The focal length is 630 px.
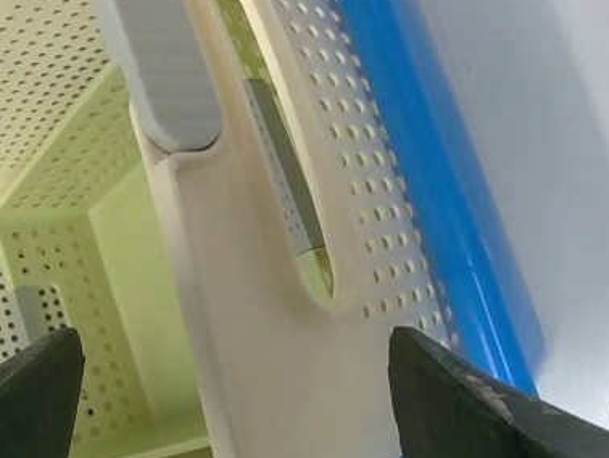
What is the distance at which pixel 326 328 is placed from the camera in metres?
0.189

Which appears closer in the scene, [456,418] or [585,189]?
[456,418]

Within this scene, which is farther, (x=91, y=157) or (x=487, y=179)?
(x=91, y=157)

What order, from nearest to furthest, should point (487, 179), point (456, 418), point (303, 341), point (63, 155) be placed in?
point (456, 418) → point (303, 341) → point (487, 179) → point (63, 155)

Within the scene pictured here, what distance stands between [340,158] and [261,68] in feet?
0.133

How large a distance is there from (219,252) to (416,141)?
9.7cm

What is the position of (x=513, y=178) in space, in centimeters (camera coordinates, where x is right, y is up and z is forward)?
(10.4, 2.5, 32.9)

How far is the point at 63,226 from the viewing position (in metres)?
0.497

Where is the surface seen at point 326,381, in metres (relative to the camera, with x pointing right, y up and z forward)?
(0.006, -0.045, 0.184)

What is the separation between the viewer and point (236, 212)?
0.168m

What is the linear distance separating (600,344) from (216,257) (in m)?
0.230

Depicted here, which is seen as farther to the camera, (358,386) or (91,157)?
(91,157)

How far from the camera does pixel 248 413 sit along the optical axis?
0.157 m

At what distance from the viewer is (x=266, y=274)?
17.3 centimetres

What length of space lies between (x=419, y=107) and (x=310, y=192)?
0.178ft

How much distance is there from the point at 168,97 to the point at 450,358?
9.2 centimetres

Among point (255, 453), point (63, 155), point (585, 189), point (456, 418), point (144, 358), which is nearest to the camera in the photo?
point (456, 418)

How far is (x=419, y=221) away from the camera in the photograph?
0.240 m

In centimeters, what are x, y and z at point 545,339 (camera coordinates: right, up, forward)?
(12.1, -5.6, 32.7)

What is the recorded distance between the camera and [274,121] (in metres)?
0.202

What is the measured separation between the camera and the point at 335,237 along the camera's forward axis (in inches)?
7.94

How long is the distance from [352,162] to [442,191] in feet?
0.111

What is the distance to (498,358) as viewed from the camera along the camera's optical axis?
0.223 metres
